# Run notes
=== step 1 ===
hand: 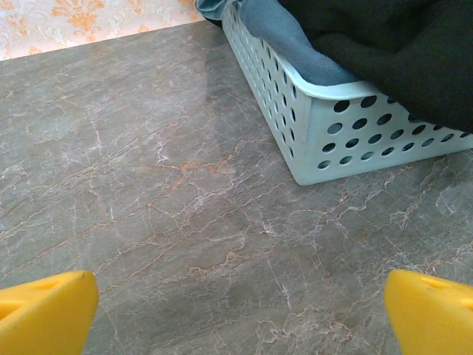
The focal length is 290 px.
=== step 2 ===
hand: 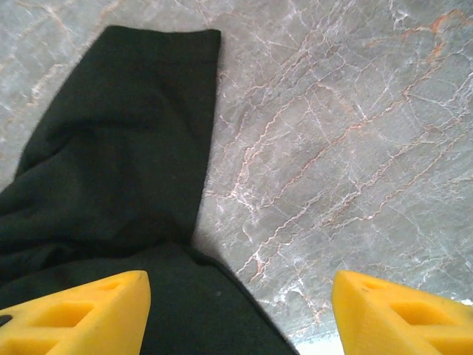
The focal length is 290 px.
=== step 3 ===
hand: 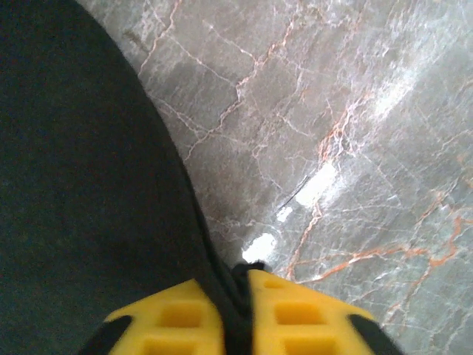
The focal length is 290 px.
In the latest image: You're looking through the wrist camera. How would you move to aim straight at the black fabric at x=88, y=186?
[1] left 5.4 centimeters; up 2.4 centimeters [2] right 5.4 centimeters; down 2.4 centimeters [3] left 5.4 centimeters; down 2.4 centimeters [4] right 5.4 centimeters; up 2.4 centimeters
[1]
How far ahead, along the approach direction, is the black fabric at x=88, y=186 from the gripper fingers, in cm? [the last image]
2.1 centimeters
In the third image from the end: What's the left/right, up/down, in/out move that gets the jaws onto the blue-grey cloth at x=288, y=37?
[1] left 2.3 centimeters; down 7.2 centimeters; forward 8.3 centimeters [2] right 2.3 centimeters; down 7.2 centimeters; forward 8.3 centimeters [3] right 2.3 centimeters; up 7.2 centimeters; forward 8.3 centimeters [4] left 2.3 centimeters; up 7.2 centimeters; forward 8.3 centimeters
[3]
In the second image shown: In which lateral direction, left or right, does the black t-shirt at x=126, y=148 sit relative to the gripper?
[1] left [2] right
[1]
